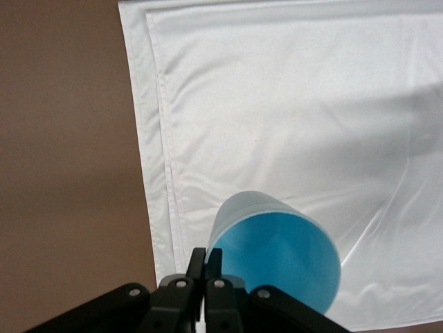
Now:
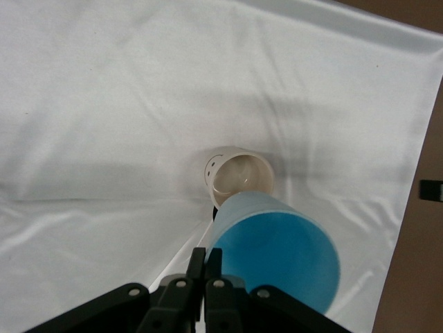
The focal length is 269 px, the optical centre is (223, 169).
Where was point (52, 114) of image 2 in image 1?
[271, 137]
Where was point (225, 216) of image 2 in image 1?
moved
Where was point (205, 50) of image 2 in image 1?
[378, 62]
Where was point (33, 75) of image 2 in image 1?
[258, 113]
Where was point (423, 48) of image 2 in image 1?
out of view
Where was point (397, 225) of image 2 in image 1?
out of view
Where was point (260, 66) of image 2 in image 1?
[426, 62]
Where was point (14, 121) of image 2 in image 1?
[248, 148]
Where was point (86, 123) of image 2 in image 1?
[294, 139]
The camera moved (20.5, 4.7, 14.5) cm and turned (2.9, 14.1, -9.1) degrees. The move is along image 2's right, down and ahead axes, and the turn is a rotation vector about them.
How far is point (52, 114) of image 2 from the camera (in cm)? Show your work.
Match in image 1: (271, 137)
Lens distortion: small
Without the rotation = (271, 137) rotated by (-2.9, -14.1, 9.1) degrees = (208, 154)
Disparity in x = 208 - 52 = 156 px
Pixels from centre = 208 - 223 = -15 px
Depth = (focal length * move right - pixels from centre * move ahead) / disparity = (269 * 20.5 - (-15) * 14.5) / 156 = (5514.5 - (-217.5)) / 156 = 5732 / 156 = 36.7 cm
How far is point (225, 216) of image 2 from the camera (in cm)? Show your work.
Match in image 1: it moved, so can't triangulate
Depth by eye: about 17.7 cm
